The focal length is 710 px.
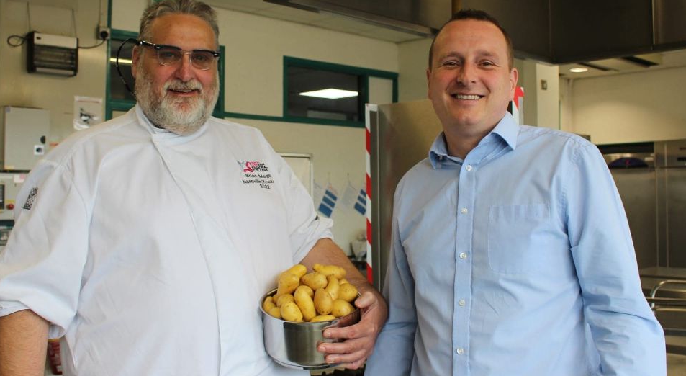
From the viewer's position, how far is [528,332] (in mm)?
1457

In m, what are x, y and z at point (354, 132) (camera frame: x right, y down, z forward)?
(0.12, -0.59, 7.50)

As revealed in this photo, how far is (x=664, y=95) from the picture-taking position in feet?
27.7

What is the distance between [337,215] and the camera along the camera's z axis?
23.7ft

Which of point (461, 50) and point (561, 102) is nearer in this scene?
point (461, 50)

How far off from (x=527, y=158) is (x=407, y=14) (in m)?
0.86

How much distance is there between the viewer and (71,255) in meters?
1.51

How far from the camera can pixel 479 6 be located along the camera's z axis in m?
2.50

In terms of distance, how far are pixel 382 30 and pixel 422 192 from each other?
18.8 ft

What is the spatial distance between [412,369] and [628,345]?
0.50m

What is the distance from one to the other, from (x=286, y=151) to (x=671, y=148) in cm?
437

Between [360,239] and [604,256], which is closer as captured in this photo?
[604,256]

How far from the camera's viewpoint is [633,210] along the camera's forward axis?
8393 millimetres

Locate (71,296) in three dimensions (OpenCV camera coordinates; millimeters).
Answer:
(-589, 235, 1527)

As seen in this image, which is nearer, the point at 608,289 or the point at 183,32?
the point at 608,289

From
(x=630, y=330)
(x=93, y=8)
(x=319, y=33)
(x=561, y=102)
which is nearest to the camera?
(x=630, y=330)

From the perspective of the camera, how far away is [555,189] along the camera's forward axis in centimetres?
147

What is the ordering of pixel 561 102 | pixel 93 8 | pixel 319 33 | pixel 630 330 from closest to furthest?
pixel 630 330 < pixel 93 8 < pixel 319 33 < pixel 561 102

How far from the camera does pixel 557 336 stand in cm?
146

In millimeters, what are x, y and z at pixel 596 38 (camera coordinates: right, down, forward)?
(979, -577, 2784)

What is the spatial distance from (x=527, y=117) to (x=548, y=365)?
184 inches

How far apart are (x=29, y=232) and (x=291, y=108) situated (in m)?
5.59

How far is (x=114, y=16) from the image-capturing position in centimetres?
568
